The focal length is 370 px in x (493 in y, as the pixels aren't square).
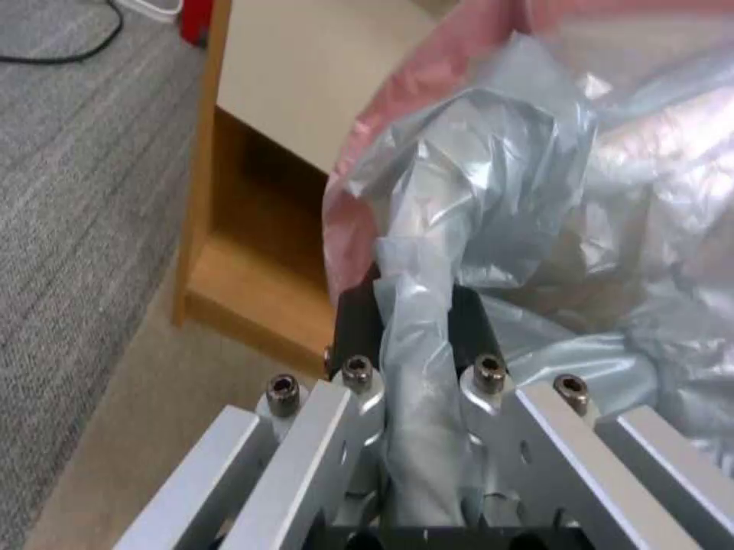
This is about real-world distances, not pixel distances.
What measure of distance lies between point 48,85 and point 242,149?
0.319 meters

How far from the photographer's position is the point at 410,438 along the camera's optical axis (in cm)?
8.9

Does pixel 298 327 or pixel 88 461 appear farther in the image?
pixel 298 327

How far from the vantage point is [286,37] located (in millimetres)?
275

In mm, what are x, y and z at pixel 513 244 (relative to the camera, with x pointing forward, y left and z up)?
(134, -53, 8)

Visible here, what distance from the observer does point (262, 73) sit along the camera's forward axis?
0.964ft

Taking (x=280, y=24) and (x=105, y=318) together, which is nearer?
(x=280, y=24)

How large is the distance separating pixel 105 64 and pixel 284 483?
2.577ft

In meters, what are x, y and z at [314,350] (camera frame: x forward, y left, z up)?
(0.499, 0.069, -0.076)

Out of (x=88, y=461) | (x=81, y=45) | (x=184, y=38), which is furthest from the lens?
(x=184, y=38)

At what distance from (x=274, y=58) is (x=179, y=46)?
606 millimetres

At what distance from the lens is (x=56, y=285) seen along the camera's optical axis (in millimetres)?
449

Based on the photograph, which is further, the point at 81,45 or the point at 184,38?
the point at 184,38

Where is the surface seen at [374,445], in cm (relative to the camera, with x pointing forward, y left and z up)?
(9.3, -0.2, -3.2)

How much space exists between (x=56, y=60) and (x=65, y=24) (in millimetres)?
83

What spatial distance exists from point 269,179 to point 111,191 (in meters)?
0.225

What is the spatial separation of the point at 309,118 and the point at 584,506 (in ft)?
0.953

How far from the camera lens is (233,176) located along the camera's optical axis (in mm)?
536

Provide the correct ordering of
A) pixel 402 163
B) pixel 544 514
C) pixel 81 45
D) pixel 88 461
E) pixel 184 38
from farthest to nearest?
pixel 184 38
pixel 81 45
pixel 88 461
pixel 402 163
pixel 544 514

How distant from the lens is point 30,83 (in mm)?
557

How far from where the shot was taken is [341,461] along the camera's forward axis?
81 mm

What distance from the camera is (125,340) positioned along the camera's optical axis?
0.456m

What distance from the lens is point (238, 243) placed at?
516 mm
